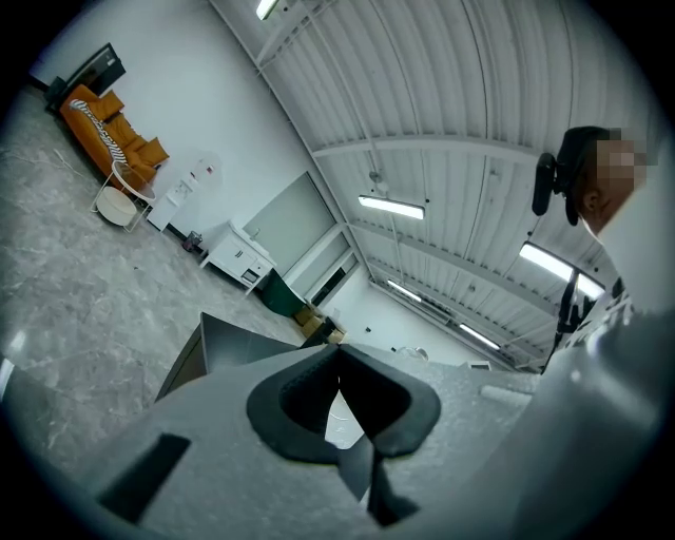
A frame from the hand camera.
Q1. How much distance separates the camera from the spot at 252,170 (m)? Use a full sentence.
A1. From where the picture was taken, the spot at 252,170 is about 2.29m away.

Q2. between the spot at 255,287 and the spot at 450,323 which is further from camera
Use a full sentence.
A2. Measured from the camera, the farther of the spot at 255,287 and the spot at 450,323 is the spot at 450,323.

Q3. Of the spot at 383,177 and the spot at 333,262, which one is farther from the camera? Use a full sentence.
A3. Of the spot at 333,262 and the spot at 383,177, the one sitting further away is the spot at 333,262.

Q4. How far are the spot at 450,323 and the spot at 424,234 from each other (m)? Use a full sentence.
A4. The direct distance between the spot at 450,323 and the spot at 424,234 works out to 3.56m.

Q5. Compute the depth of the spot at 424,234 in camera coordinates. (Unit: m) Use a full sentence.
A5. The camera sees the spot at 424,234 at a depth of 2.70m.

